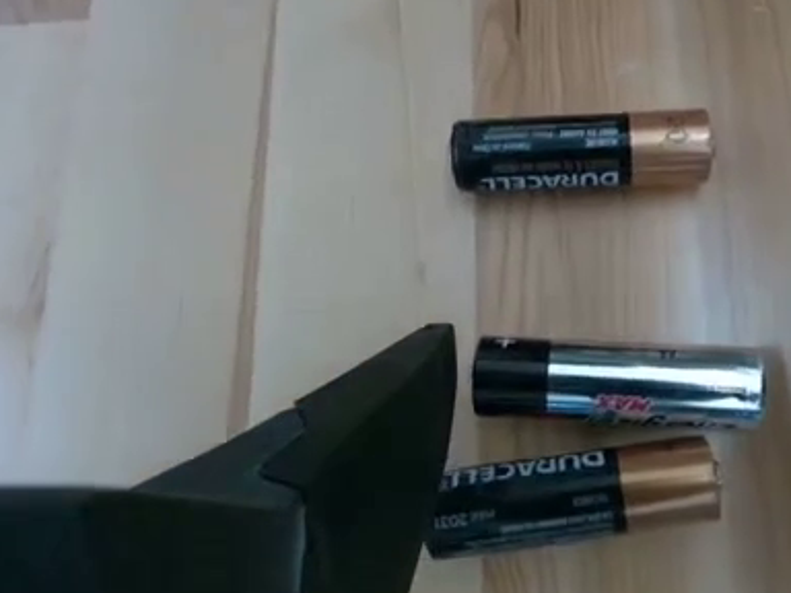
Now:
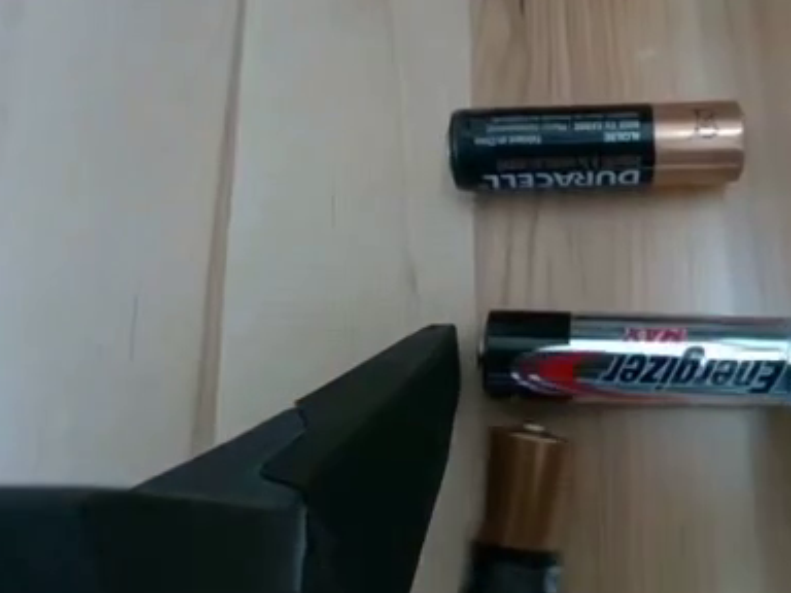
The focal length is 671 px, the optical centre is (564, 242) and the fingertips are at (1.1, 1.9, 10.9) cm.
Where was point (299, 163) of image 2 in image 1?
[322, 171]
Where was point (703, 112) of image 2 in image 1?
[675, 119]
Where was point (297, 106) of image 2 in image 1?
[320, 120]
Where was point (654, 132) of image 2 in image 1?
[630, 138]
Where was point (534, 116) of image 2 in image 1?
[524, 125]
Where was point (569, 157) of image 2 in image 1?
[556, 161]
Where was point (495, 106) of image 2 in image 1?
[492, 116]
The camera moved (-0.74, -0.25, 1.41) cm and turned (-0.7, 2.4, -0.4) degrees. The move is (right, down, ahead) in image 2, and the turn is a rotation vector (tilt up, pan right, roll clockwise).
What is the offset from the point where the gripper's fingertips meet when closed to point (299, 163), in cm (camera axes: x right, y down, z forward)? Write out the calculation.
In image 1: (322, 171)
Lens distortion: small
With the camera's turn undone = (322, 171) rotated by (0.7, -2.4, 0.4) degrees = (290, 160)
Shift in x = 290 - 299 = -9 px, too small to triangulate
Estimated depth ≈ 12.1 cm
Right of the camera = (x - centre x) × depth / focal length = (299 - 564) × 12.1 / 671 = -4.8 cm
Down from the camera = (y - centre y) × depth / focal length = (163 - 242) × 12.1 / 671 = -1.4 cm
Offset = (right, down, depth) - fingertips = (-4.8, -1.4, 12.1) - (1.1, 1.9, 10.9) = (-5.9, -3.3, 1.2) cm
Between the fingers? no
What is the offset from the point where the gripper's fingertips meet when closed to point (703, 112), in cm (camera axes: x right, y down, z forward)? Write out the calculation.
In image 1: (675, 119)
Lens distortion: small
With the camera's turn undone = (675, 119) rotated by (0.7, -2.4, 0.4) degrees = (647, 112)
Shift in x = 647 - 703 = -56 px
Pixels from centre = 647 - 564 = 83 px
Depth = (focal length × move right - pixels from centre × move ahead) / shift = (671 × (-0.74) - 83 × 1.41) / (-56) = (-496.54 - 117.03) / (-56) = -613.57 / (-56) = 11.0 cm
Right of the camera = (x - centre x) × depth / focal length = (703 - 564) × 11.0 / 671 = 2.3 cm
Down from the camera = (y - centre y) × depth / focal length = (112 - 242) × 11.0 / 671 = -2.1 cm
Offset = (right, down, depth) - fingertips = (2.3, -2.1, 11.0) - (1.1, 1.9, 10.9) = (1.2, -4.0, 0.1) cm
Between the fingers? no
